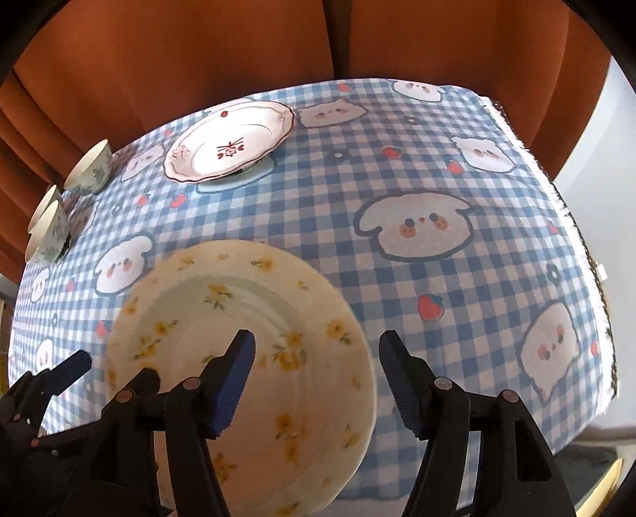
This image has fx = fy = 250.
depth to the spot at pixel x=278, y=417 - 138 millimetres
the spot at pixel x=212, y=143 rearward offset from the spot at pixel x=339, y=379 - 165 millimetres
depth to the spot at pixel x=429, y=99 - 308 millimetres
